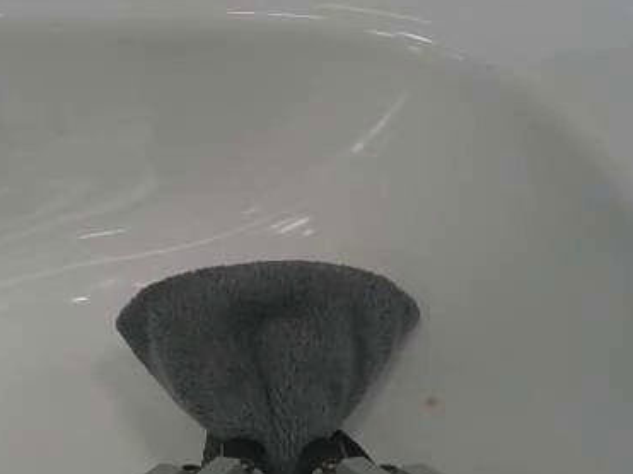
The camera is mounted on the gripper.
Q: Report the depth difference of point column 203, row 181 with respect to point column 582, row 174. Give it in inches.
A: 2.6
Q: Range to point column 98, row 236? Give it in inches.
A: 11.0
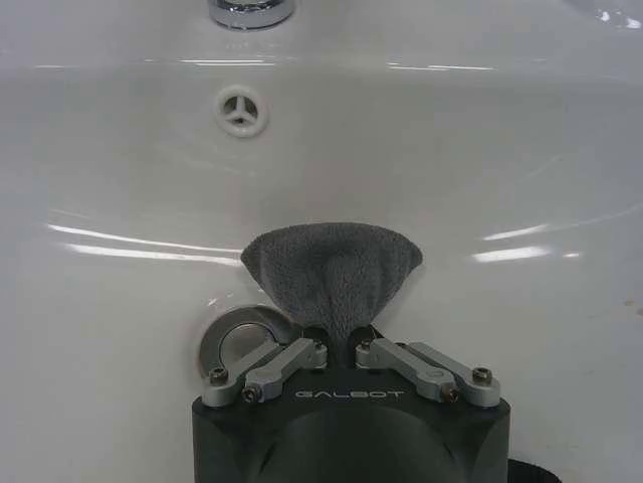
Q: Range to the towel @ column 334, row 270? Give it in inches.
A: 7.2
